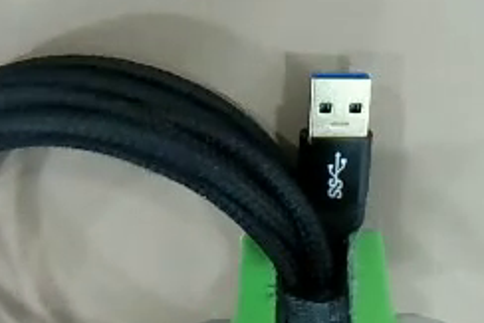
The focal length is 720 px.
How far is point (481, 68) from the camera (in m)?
0.151
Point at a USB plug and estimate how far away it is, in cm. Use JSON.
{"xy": [338, 125], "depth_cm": 14.5}
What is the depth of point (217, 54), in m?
0.148
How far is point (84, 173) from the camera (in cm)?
15.7
